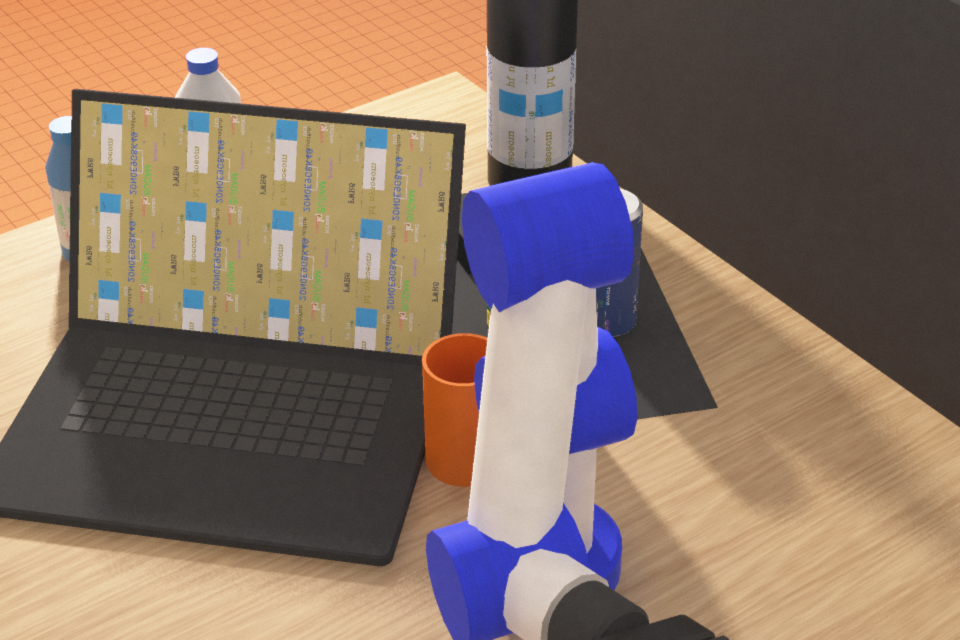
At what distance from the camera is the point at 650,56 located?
190.5cm

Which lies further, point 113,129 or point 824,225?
point 824,225

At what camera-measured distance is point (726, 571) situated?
130.9cm

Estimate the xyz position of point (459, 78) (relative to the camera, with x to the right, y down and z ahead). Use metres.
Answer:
(-0.023, -0.274, 1.913)

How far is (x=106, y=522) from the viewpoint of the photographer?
4.396ft

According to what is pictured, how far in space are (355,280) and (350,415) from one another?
125mm

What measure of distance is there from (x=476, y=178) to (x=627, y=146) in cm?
32.1

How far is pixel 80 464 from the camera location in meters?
1.392

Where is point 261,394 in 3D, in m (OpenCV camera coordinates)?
(-0.189, 0.065, 1.459)

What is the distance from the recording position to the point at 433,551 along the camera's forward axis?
1.164 m

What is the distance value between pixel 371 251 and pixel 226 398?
0.179 meters

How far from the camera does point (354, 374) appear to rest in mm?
1481

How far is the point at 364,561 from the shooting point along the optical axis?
131.2 centimetres

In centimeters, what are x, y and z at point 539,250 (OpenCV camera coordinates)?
(3.9, -4.5, 109.4)

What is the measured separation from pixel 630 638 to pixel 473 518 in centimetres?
14.3

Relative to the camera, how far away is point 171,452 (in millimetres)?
1403

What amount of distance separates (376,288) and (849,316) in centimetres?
57.0

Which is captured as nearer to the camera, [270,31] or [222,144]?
[222,144]

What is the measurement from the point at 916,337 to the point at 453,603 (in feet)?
2.454

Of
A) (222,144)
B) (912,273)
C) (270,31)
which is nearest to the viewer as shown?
(222,144)

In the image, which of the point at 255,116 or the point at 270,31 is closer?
the point at 255,116

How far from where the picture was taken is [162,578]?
4.289 feet

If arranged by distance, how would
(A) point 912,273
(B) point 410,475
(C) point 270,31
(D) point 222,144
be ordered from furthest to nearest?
(C) point 270,31 > (A) point 912,273 > (D) point 222,144 > (B) point 410,475
